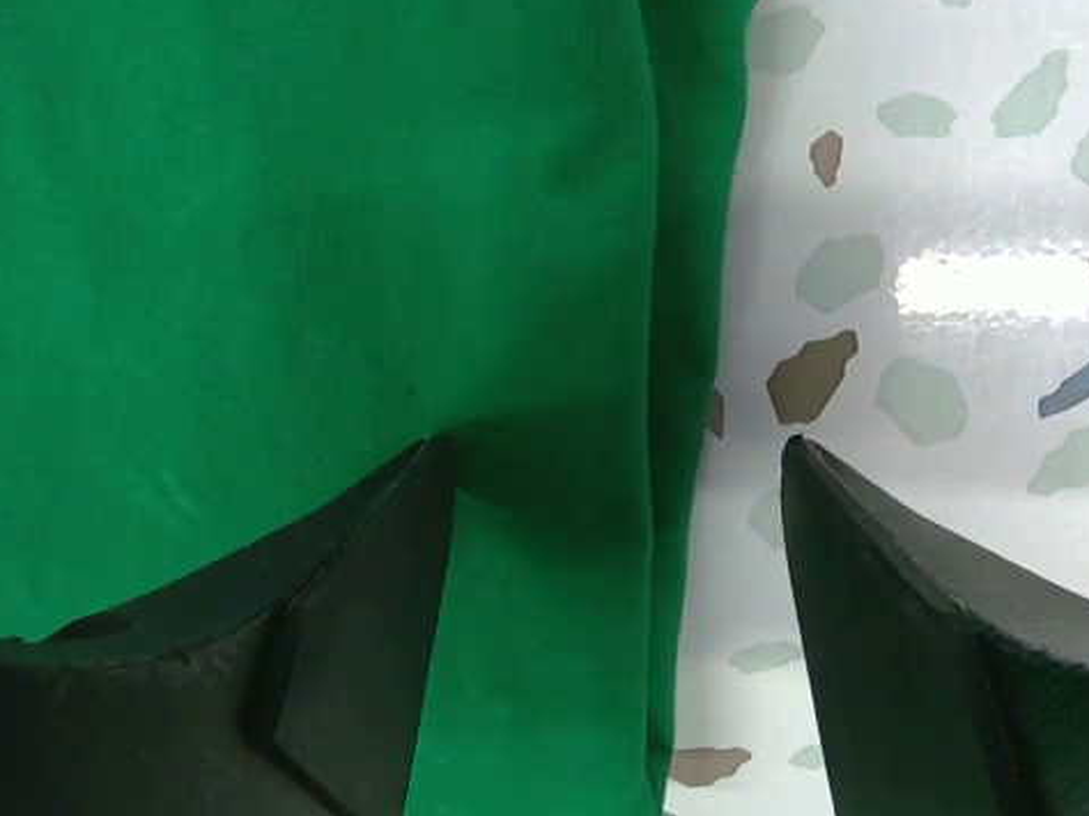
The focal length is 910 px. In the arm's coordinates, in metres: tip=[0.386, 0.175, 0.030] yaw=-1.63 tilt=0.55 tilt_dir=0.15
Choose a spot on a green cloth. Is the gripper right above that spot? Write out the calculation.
Green cloth: at (306, 120)
Spot straight below the gripper: (614, 463)
Error right in the image ≈ -0.045 m
Error up in the image ≈ 0.055 m
Image right, in the arm's axes = (cos(yaw), sin(yaw)) = (cos(-1.63), sin(-1.63)) = (-0.059, -0.998)
Image up, in the arm's axes = (-sin(yaw), cos(yaw)) = (0.998, -0.059)
Move = error right × image right + error up × image up = -0.045 × (-0.059, -0.998) + 0.055 × (0.998, -0.059) = (0.058, 0.042) m
Target = tip + move = (0.386, 0.175) + (0.058, 0.042) = (0.444, 0.217) m
Distance to move = √(0.058² + 0.042²) = 0.072 m
Lined up (within 0.02 m)? 0.072 ≥ 0.02, so no
